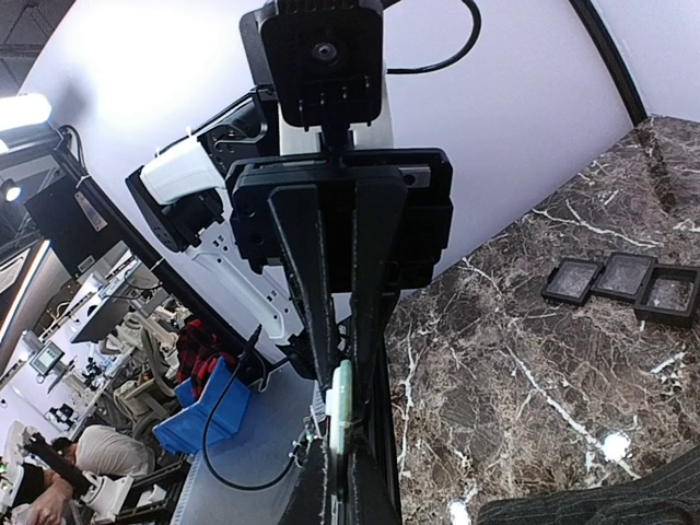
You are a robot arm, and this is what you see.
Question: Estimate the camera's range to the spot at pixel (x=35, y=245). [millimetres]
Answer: 3605 millimetres, roughly.

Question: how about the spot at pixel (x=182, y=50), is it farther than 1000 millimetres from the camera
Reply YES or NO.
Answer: NO.

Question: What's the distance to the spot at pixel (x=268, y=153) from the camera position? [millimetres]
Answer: Maybe 258 millimetres.

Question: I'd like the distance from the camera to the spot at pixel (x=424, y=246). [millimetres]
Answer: That's 175 millimetres.

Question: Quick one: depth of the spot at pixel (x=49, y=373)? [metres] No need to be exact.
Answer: The depth is 2.57 metres.

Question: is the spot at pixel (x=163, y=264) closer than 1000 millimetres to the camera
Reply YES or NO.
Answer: YES.

